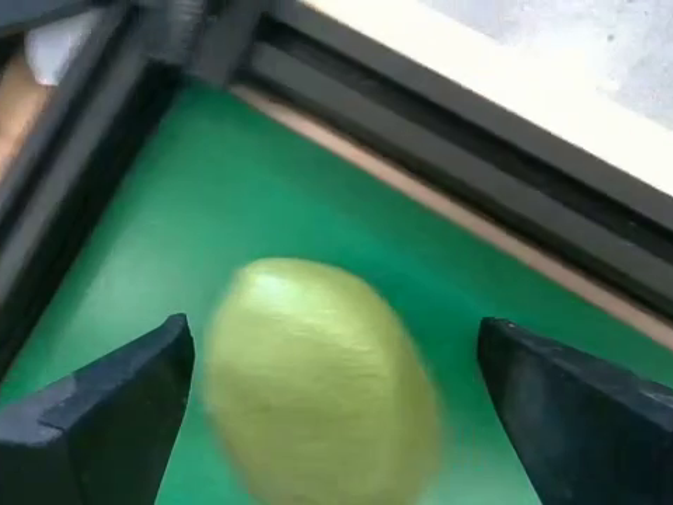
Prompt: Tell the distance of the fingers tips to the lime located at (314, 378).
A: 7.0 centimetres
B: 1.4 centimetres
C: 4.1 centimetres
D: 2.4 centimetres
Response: D

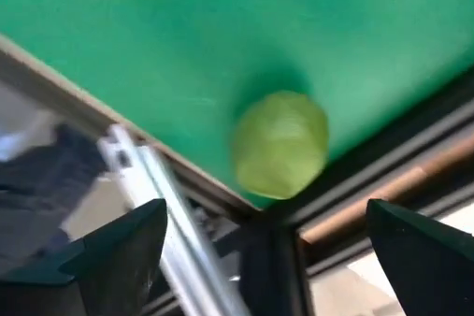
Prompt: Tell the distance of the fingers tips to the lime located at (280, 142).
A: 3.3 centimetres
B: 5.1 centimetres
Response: A

